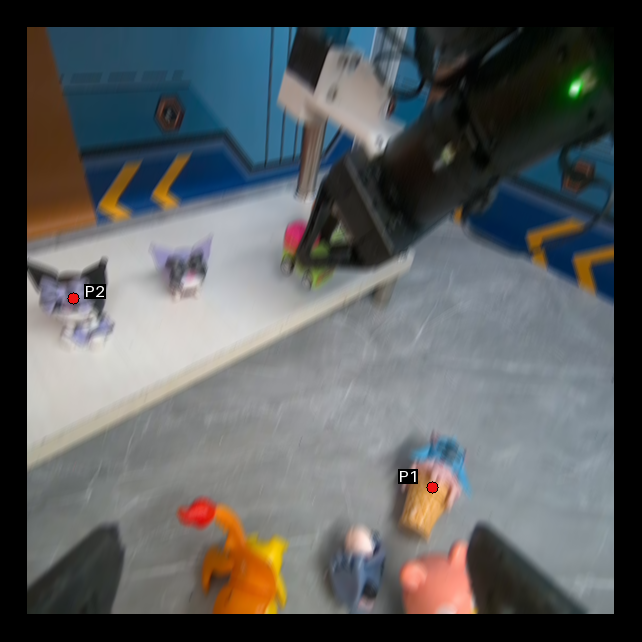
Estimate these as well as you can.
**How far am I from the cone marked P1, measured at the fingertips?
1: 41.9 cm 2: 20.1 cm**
2: 20.1 cm

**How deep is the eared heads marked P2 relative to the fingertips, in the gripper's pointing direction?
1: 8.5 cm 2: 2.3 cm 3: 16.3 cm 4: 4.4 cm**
3: 16.3 cm

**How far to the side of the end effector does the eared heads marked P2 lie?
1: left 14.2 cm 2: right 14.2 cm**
1: left 14.2 cm

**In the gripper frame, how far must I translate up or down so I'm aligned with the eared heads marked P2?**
Up 0.5 cm

